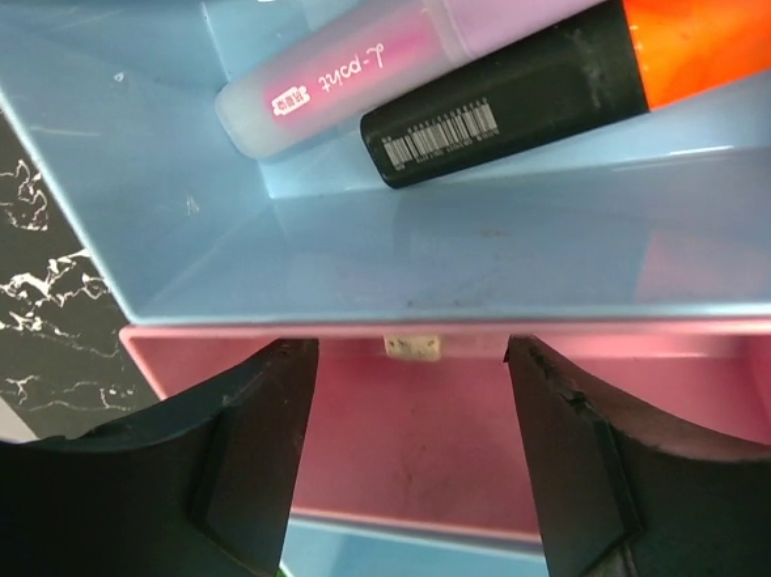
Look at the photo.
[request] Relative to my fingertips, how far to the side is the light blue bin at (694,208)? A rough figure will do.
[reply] Right by 6 centimeters
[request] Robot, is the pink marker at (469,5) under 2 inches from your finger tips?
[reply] Nope
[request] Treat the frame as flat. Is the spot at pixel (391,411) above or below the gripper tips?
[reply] Below
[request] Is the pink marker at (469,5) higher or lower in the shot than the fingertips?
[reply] Higher
